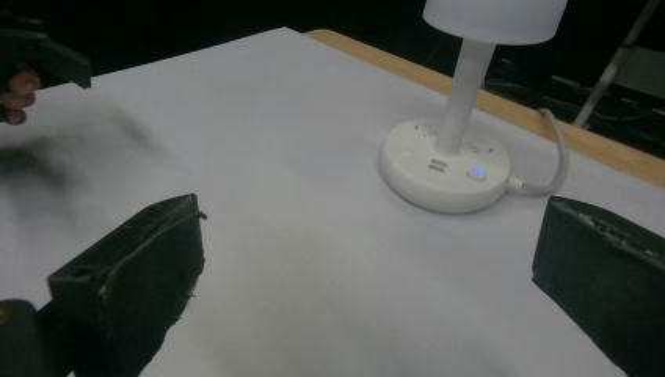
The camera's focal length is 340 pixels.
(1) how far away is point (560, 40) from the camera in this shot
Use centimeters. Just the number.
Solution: 195.0
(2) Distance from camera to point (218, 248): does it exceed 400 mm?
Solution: No.
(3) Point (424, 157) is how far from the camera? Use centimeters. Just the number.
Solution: 30.7
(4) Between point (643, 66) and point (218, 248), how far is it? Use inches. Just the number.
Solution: 77.0
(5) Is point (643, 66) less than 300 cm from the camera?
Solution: Yes.
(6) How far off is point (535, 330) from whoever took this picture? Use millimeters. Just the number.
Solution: 222
